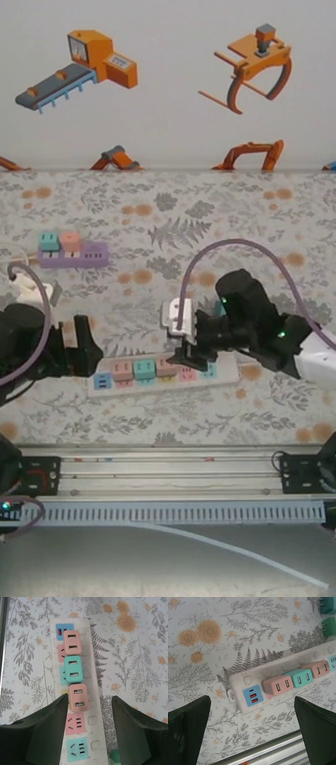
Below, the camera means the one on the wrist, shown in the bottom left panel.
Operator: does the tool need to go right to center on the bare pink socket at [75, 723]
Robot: No.
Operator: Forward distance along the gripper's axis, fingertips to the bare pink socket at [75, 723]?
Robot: 0.012 meters.
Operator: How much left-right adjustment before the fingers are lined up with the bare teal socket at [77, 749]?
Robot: Left 0.022 meters.
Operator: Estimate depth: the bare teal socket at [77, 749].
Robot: 0.226 meters.
